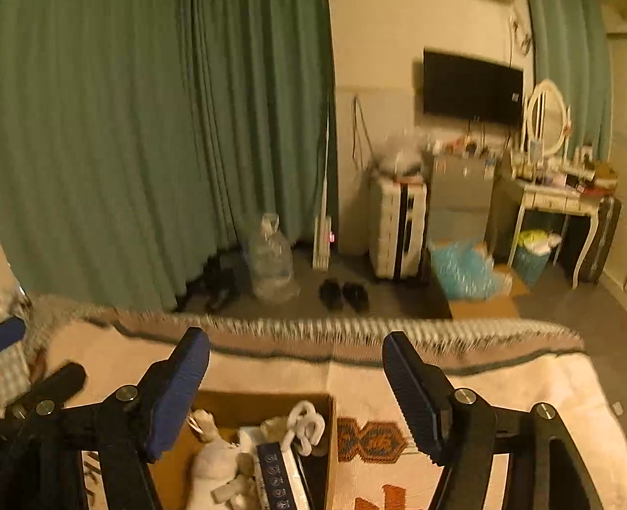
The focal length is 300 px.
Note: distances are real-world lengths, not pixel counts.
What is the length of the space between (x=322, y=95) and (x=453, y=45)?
0.951 meters

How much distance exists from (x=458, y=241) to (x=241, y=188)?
58.76 inches

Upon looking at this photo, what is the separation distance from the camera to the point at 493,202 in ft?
5.672

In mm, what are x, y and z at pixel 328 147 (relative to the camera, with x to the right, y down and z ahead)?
(105, -703, 1908)

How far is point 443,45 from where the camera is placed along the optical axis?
144.7 cm

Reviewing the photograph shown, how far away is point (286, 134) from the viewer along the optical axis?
1917 millimetres

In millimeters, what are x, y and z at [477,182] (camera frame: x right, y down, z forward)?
(924, -402, 1500)

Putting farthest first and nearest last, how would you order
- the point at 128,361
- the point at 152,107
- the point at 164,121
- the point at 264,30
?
1. the point at 264,30
2. the point at 164,121
3. the point at 152,107
4. the point at 128,361

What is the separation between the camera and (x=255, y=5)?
1494 mm

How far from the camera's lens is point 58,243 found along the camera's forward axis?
0.835 m

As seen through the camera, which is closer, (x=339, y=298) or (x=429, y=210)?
(x=429, y=210)

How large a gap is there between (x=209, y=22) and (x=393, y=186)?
164.6cm

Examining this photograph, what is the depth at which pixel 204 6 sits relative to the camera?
145.7cm

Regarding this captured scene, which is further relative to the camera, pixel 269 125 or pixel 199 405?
pixel 269 125

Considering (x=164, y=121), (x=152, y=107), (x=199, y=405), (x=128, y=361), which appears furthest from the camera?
(x=164, y=121)

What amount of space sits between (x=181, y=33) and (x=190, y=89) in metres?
0.415

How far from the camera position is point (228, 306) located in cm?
170.5

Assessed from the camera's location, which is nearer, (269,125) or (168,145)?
(168,145)

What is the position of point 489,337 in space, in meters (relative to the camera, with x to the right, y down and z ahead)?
(0.355, 0.164, 0.521)

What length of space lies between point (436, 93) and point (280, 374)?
71.23 inches

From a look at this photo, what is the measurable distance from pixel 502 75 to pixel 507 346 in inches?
71.57

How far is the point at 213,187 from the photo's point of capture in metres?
2.048

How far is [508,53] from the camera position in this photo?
137.2 cm
